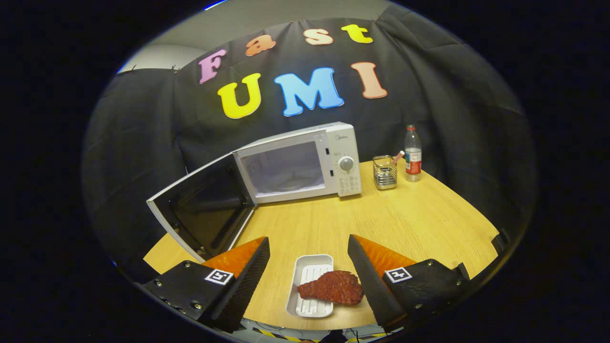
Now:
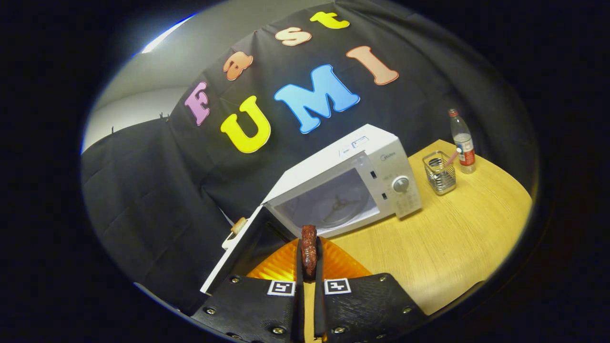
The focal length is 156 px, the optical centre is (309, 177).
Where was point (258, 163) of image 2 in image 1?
[236, 130]
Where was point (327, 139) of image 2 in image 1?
[301, 126]
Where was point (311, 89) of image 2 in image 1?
[307, 83]
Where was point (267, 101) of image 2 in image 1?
[267, 81]
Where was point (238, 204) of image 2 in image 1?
[202, 164]
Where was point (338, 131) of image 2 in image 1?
[313, 123]
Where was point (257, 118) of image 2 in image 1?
[252, 92]
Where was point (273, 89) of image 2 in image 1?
[277, 73]
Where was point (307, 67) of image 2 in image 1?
[313, 65]
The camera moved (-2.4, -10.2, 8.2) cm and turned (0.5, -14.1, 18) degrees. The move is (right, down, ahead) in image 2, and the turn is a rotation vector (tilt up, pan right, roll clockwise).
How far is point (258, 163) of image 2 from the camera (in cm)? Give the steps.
In image 1: (236, 130)
Lens distortion: too large to triangulate
Depth ≈ 84.5 cm
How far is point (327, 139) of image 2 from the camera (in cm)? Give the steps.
In image 1: (301, 126)
Lens distortion: too large to triangulate
Depth ≈ 72.7 cm
